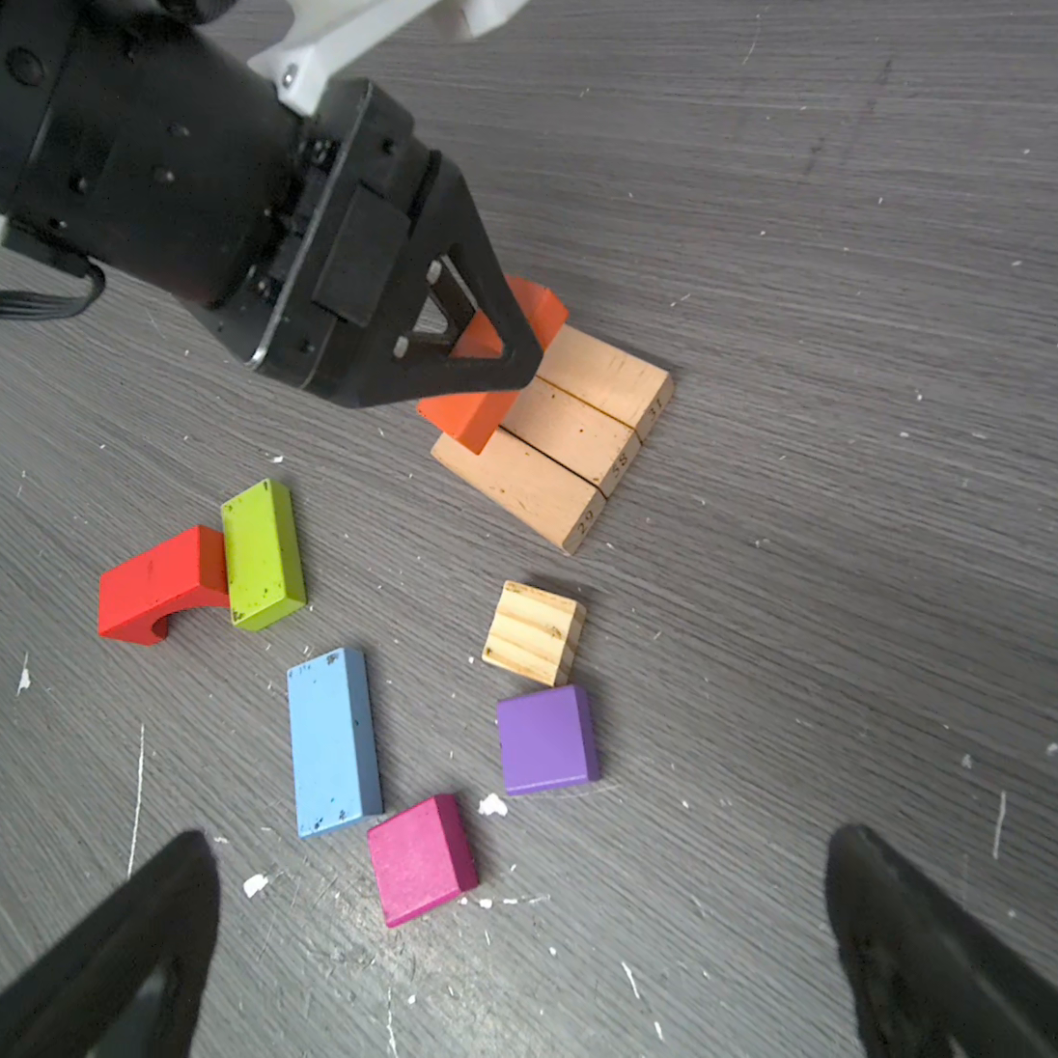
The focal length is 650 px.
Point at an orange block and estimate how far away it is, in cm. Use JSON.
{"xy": [469, 416], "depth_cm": 23.0}
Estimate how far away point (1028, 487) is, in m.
0.203
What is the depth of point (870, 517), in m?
0.218
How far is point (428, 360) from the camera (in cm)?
19.1
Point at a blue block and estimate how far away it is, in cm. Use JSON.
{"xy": [327, 685], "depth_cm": 25.7}
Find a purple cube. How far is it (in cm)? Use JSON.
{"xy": [546, 734], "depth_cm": 21.7}
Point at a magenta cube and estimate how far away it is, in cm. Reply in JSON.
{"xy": [418, 847], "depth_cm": 22.0}
